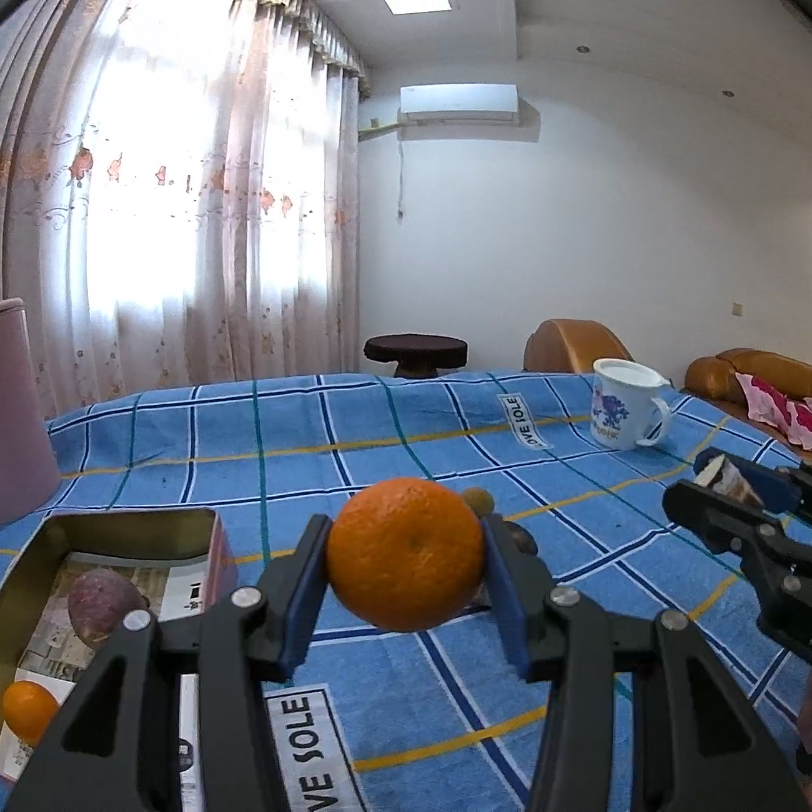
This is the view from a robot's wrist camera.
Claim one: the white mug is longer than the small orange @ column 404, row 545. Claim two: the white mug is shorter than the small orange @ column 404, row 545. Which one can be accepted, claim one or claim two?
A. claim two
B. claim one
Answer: B
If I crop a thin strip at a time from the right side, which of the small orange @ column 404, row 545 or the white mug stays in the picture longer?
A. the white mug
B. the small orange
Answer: B
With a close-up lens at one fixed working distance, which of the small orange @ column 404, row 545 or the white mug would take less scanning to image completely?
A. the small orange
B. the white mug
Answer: A
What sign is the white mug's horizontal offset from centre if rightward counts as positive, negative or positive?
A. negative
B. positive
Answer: B
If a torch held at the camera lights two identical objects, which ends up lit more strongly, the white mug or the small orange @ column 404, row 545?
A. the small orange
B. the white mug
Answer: A
